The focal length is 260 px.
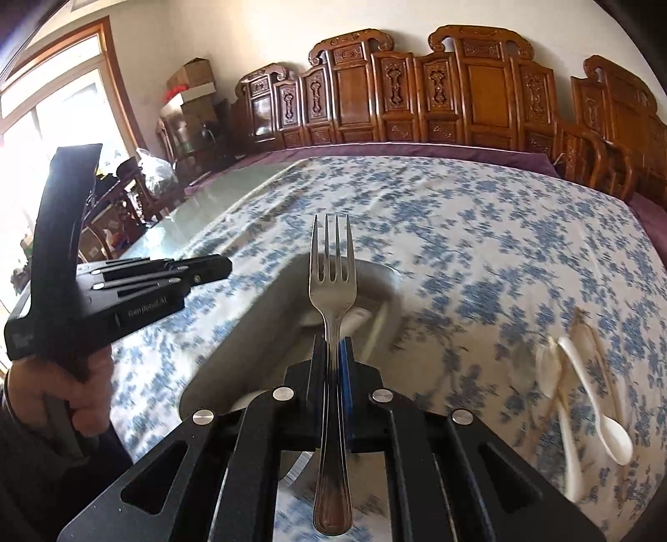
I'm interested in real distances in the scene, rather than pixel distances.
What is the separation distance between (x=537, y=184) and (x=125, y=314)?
2.181 feet

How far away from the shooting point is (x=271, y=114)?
1.45m

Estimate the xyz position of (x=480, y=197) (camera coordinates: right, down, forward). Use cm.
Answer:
(26.6, -15.0, 38.9)

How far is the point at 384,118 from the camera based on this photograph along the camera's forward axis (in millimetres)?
1117

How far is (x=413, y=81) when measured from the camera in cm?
92.9

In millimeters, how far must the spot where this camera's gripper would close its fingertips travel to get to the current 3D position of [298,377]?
39

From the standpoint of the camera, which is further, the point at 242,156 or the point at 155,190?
the point at 242,156

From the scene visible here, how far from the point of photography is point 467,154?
0.85 metres

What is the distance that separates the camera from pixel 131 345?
0.31m

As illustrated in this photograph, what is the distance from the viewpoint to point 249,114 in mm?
1535

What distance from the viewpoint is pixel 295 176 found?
25.07 inches

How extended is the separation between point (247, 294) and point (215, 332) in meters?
0.07

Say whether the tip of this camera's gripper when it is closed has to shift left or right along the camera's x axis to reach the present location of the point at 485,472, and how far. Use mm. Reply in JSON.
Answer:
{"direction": "right", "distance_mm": 38}

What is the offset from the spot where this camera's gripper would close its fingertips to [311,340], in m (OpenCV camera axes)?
(-0.022, 0.023, 0.125)

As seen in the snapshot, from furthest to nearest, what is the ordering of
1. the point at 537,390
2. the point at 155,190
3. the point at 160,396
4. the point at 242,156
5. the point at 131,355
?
the point at 242,156
the point at 155,190
the point at 131,355
the point at 160,396
the point at 537,390

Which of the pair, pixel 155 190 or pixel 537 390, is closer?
pixel 537 390

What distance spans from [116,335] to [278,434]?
0.10m

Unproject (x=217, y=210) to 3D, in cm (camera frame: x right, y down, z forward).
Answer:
(-30.8, -19.2, 62.5)

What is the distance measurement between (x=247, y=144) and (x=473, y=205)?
183.3cm

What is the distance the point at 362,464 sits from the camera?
159 mm

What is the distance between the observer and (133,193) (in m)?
1.22

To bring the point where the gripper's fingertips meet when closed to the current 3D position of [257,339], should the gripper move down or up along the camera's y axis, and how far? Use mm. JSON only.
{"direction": "down", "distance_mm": 21}

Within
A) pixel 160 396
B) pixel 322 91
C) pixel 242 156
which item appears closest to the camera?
pixel 160 396

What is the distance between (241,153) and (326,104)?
863mm

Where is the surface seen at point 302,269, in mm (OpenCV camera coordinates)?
(-32, -13, 276)

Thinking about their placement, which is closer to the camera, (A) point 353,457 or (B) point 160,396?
(A) point 353,457

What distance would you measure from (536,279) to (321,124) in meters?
1.46
